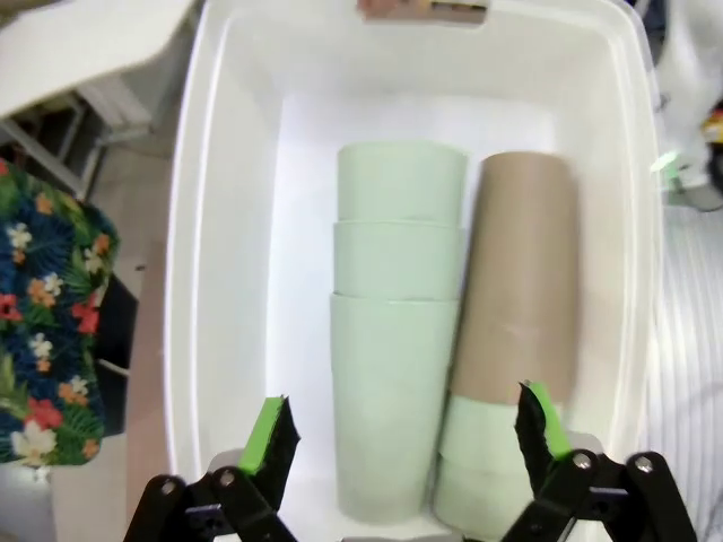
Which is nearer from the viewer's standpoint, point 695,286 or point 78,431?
point 78,431

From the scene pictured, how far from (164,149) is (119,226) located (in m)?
0.429

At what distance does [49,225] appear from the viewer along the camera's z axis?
1.330 feet

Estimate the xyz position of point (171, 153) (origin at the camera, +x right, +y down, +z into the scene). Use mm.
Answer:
(-912, -603, 1729)

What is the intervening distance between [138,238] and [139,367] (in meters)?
1.376

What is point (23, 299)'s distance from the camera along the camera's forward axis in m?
0.372

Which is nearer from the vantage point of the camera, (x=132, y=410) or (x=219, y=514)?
(x=219, y=514)

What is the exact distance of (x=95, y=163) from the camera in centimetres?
178.6

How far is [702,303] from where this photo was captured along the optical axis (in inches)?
21.03

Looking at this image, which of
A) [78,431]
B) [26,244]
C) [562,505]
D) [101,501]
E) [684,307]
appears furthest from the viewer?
[101,501]

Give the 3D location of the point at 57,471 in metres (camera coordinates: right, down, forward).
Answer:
(-1.338, 0.831, 1.282)

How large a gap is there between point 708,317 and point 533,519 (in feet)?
2.363

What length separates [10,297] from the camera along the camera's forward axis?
13.91 inches

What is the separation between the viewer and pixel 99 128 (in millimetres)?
1888

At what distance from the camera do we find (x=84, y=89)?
1522 mm

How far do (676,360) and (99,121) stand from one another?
2.676m

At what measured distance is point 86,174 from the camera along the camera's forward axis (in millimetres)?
1743

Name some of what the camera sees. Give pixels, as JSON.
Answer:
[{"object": "tan-brown cup", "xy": [519, 278]}]
